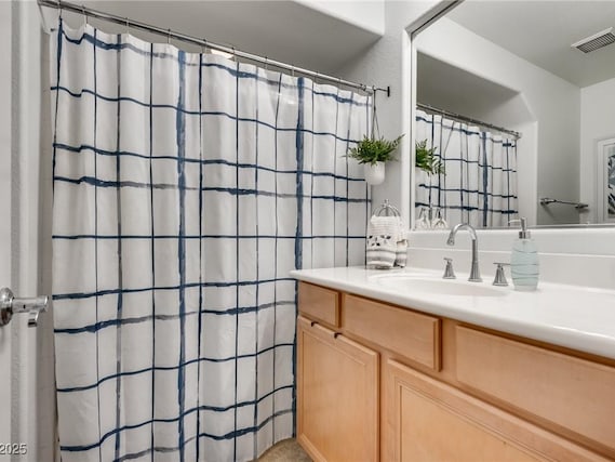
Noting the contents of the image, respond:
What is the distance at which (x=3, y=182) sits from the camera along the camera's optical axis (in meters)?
0.56

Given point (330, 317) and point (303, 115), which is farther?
point (303, 115)

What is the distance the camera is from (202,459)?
1.43 metres

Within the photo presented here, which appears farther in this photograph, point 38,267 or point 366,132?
point 366,132

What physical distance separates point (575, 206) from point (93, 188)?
170 cm

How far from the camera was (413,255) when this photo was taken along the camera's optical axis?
1.59m

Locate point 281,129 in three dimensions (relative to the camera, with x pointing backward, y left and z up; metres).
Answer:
(-1.60, 0.12, 0.49)

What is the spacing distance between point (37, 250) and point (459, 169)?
1.77 metres

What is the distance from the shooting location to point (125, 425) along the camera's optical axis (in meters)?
1.30

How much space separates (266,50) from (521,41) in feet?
3.99

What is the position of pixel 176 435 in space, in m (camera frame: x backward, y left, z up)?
(-1.36, 0.53, -0.83)

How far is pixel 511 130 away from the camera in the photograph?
133 cm

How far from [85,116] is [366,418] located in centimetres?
143

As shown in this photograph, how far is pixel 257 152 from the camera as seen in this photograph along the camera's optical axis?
1517 mm

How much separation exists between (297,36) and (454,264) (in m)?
1.36

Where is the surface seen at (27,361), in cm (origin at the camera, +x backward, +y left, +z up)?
(-89, 74, -35)

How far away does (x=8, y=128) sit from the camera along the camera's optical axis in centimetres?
58

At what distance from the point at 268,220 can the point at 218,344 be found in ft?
1.91

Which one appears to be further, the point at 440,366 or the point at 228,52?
the point at 228,52

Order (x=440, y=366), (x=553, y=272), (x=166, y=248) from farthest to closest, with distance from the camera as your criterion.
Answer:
(x=166, y=248) → (x=553, y=272) → (x=440, y=366)

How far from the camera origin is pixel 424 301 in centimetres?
81

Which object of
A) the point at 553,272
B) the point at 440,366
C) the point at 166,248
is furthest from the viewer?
the point at 166,248

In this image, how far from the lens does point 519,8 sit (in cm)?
125
